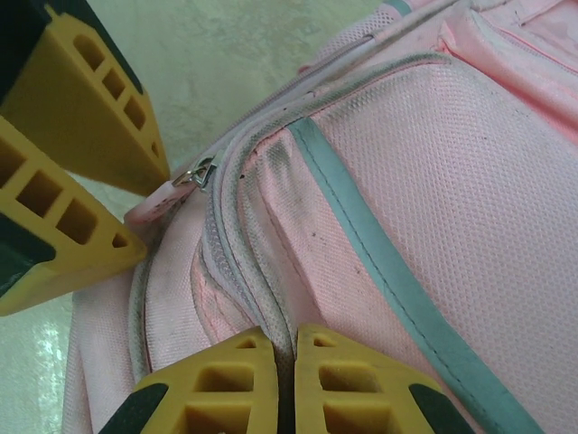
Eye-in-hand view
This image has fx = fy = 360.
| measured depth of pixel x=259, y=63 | 29.6 centimeters. |
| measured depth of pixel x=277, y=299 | 8.7 centimeters. |
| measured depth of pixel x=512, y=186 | 11.5 centimeters. |
